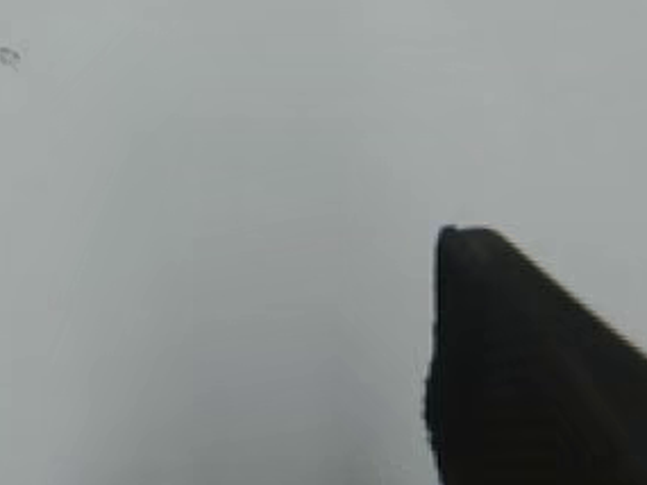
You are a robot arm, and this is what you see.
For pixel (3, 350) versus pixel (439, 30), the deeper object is pixel (439, 30).
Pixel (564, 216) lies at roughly 40 centimeters from the camera.
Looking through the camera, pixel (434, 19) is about 43 centimeters away.
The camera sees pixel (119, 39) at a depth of 41 centimeters.
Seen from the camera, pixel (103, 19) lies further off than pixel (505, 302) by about 31 centimeters.
